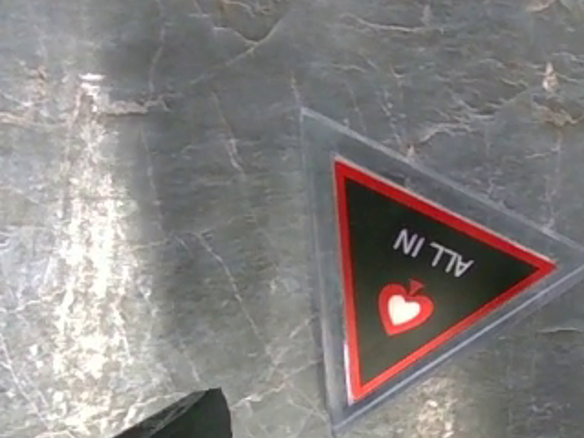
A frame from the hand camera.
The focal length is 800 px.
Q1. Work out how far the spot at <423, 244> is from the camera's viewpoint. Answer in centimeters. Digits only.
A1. 16.4

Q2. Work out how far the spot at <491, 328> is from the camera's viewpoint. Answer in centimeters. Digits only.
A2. 17.9

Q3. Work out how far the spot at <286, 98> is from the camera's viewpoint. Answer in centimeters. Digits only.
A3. 16.5

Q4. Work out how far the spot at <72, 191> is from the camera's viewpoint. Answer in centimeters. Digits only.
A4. 17.0

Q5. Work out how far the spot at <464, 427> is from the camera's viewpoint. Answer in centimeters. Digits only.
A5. 18.6

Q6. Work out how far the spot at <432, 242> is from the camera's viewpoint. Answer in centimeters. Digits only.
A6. 16.4

